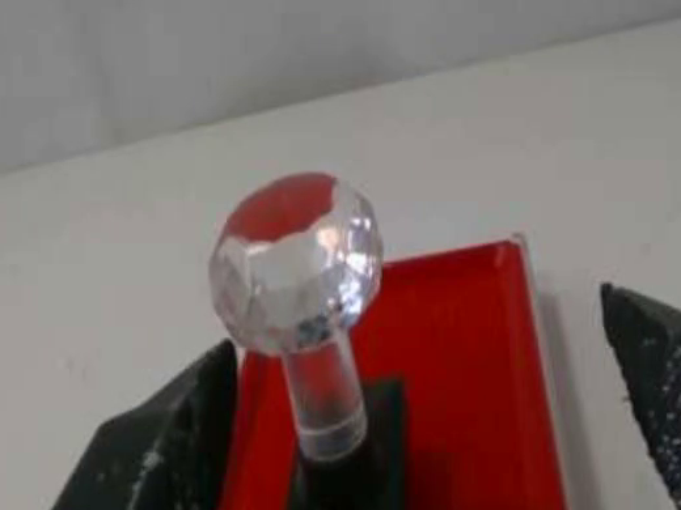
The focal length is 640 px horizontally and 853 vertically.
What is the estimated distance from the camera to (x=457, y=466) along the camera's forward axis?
0.502ft

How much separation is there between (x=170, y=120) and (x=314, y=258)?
333 mm

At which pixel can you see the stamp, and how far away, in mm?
[329, 398], 125 mm

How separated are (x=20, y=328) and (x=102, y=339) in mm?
46

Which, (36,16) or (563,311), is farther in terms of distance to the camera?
(36,16)

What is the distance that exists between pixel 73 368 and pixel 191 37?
0.652 feet

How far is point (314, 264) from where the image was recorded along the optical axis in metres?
0.109

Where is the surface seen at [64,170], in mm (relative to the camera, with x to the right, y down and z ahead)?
(-176, -40, 418)

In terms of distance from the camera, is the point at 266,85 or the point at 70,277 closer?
the point at 70,277

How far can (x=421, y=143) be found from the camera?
0.323 metres

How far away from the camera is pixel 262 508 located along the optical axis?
160mm

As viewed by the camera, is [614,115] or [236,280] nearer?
[236,280]

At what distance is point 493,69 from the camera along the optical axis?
0.370 m

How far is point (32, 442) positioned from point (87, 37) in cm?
24.0

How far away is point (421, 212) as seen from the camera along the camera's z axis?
0.896 feet

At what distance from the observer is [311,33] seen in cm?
38.8

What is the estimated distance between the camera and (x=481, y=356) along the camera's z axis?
7.00 inches

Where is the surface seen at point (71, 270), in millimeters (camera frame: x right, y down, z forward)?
(-127, 6, 310)
